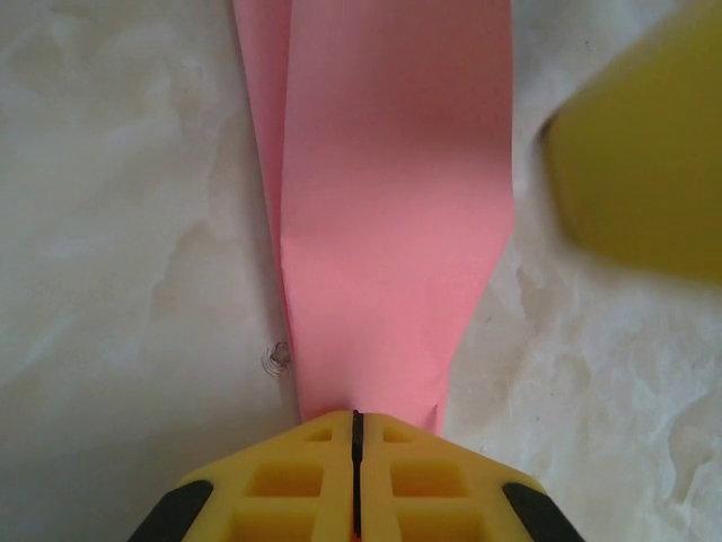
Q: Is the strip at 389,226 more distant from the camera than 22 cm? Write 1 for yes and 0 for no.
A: 0
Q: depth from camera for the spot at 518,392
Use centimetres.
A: 12.3 cm
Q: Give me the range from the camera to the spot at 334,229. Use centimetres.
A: 9.5 cm
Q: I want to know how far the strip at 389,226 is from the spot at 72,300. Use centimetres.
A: 6.4 cm
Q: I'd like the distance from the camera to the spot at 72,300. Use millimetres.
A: 74 mm
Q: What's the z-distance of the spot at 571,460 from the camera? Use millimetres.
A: 131 mm
